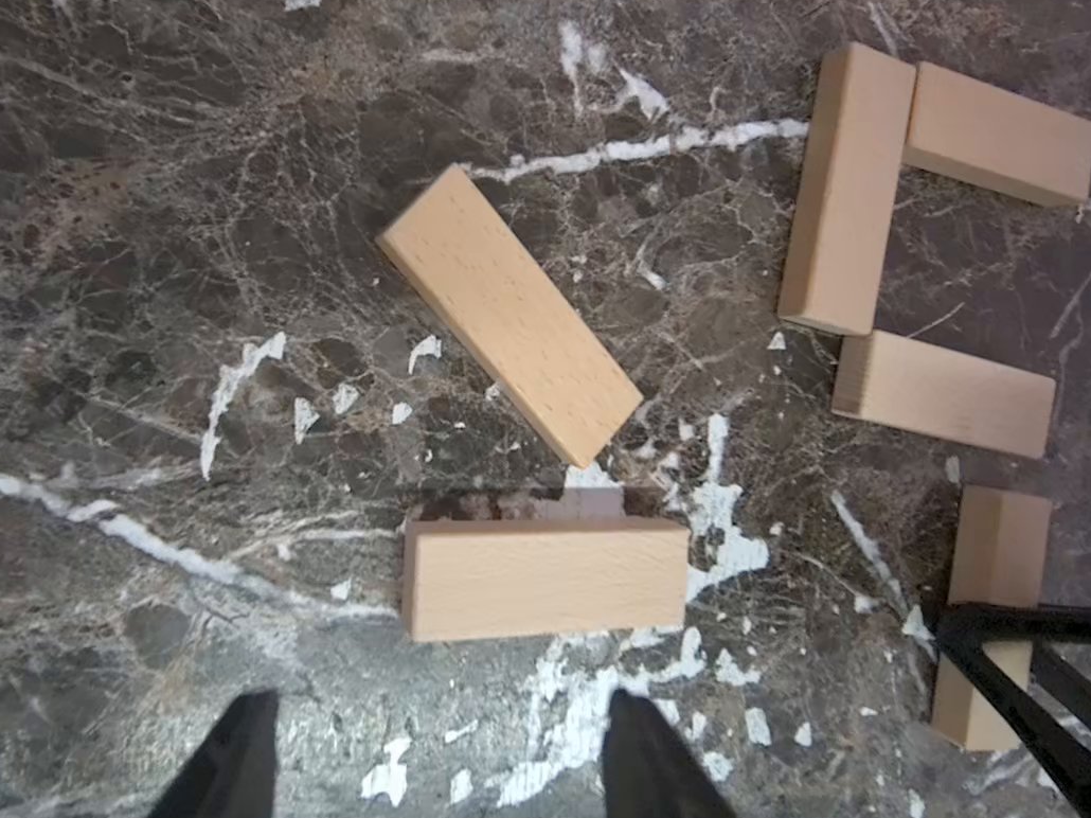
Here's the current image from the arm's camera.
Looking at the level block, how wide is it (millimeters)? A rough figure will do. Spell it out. Thirty-three millimetres
